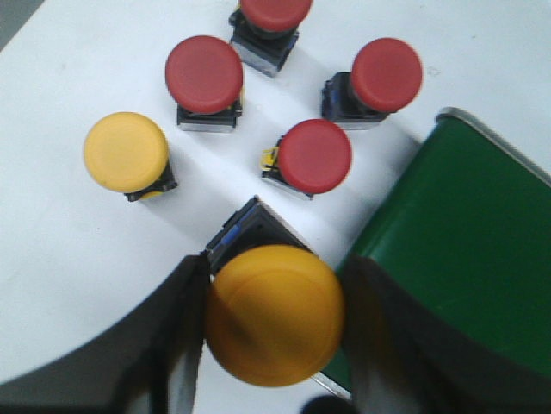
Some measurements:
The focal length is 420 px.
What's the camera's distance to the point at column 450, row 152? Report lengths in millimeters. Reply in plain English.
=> Seen from the camera, the point at column 450, row 152 lies at a depth of 226 mm.
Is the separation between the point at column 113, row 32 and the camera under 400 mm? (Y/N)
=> Y
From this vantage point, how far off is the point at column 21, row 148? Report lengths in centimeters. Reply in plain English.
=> Looking through the camera, the point at column 21, row 148 is about 26.5 cm away.
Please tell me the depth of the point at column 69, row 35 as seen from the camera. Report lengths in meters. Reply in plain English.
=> In this image, the depth of the point at column 69, row 35 is roughly 0.273 m.
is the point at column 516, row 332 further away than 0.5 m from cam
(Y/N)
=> N
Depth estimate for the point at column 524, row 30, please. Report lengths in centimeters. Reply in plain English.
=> Relative to the camera, the point at column 524, row 30 sits at a depth of 31.4 cm.
